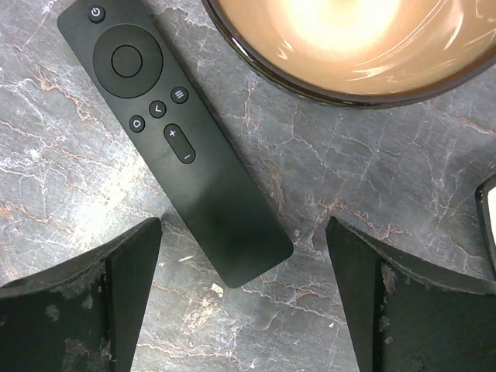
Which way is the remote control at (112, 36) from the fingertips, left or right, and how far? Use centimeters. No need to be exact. 6 centimeters to the left.
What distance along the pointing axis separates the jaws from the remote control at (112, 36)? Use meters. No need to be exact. About 0.06 meters along the axis.
